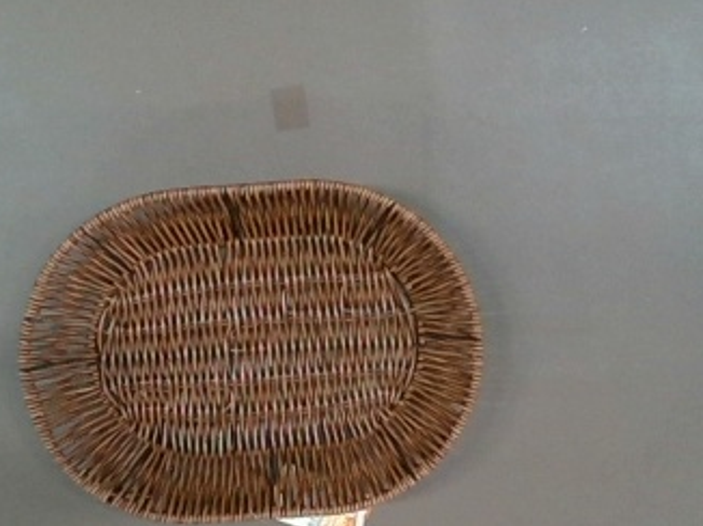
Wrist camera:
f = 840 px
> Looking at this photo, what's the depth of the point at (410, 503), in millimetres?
Maybe 590 millimetres.
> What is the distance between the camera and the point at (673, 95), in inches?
About 22.5 inches.
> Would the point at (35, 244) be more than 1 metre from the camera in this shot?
No.
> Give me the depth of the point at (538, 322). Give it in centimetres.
It's 58.3 centimetres away.
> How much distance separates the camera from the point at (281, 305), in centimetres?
It's 57.1 centimetres away.
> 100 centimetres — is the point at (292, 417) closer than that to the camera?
Yes.
